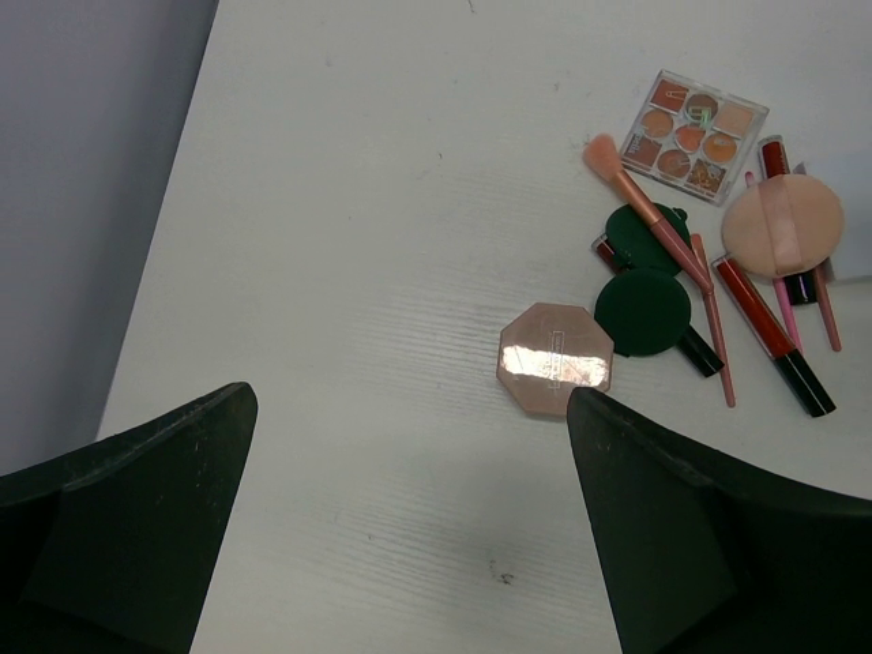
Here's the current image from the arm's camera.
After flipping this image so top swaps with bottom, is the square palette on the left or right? right
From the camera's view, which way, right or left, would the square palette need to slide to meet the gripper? left
